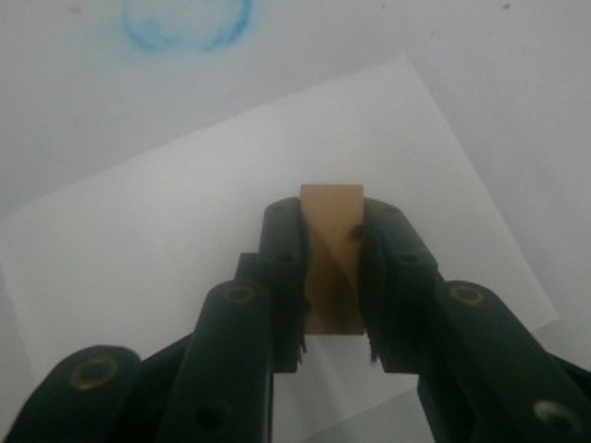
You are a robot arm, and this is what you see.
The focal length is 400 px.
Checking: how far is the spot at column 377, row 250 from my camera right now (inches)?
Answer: 3in
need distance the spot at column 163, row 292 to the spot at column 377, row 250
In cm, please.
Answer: 7cm
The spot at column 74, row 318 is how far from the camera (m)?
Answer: 0.12m
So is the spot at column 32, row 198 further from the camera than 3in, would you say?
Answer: yep
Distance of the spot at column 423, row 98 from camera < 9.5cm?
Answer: nope
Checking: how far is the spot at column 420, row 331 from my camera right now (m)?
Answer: 0.08m
